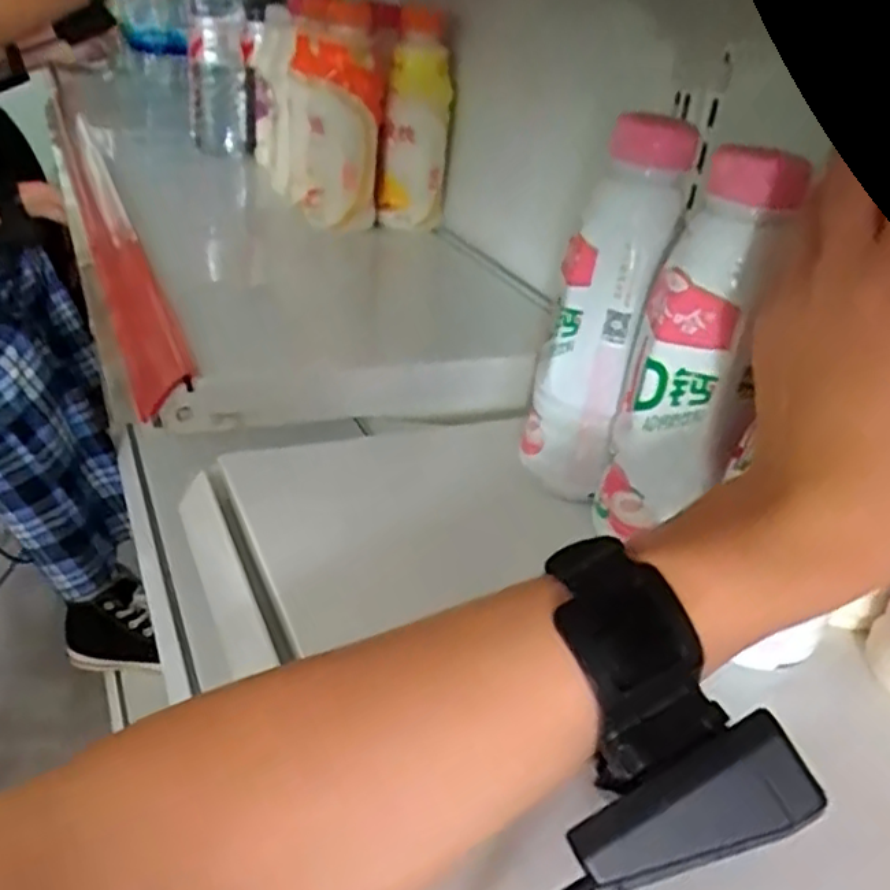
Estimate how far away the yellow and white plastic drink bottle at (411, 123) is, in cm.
73.7
